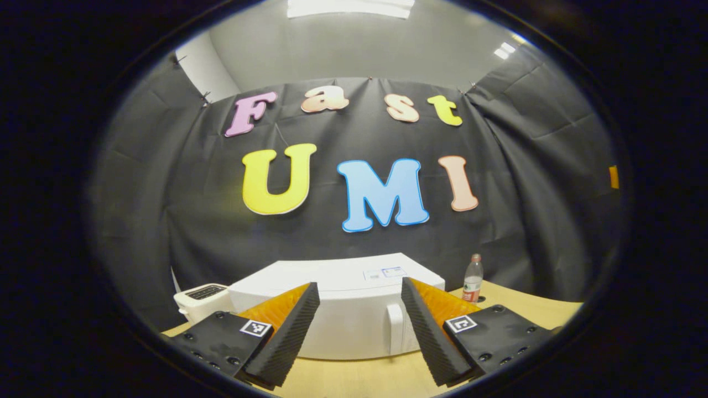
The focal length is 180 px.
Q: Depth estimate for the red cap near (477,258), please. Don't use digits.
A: Four hundred twenty-six millimetres
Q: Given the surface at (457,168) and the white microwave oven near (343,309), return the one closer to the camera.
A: The white microwave oven near (343,309)
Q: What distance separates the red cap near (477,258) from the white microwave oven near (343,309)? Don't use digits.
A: Four hundred thirty-nine millimetres
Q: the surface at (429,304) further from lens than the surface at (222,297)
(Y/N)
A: N
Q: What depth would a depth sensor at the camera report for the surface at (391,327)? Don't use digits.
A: Two hundred nineteen millimetres
